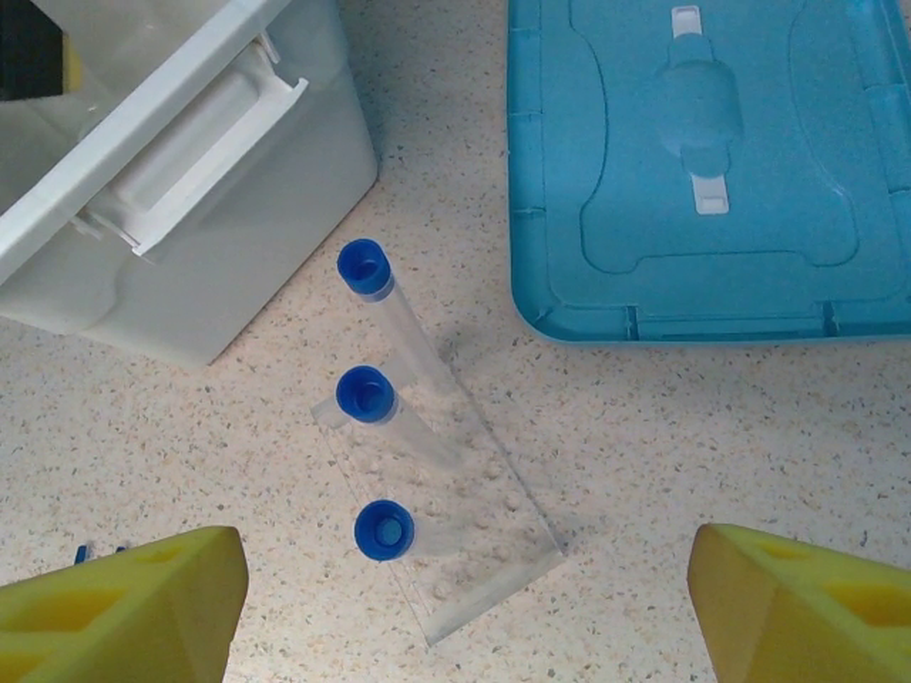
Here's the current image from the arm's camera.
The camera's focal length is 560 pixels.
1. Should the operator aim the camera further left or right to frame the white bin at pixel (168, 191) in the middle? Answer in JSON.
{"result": "left"}
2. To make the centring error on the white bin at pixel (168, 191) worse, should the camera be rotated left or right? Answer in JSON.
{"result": "right"}
